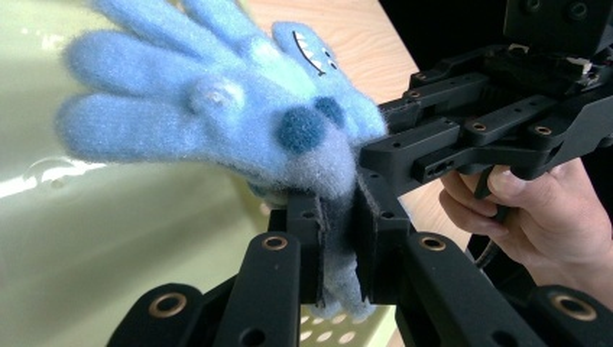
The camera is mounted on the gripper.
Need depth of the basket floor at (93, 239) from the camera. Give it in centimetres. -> 16.2 cm.
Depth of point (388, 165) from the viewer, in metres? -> 0.101 m.
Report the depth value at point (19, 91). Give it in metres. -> 0.164 m.
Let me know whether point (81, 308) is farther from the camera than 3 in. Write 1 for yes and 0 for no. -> 1
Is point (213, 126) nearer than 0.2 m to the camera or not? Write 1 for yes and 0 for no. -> 1
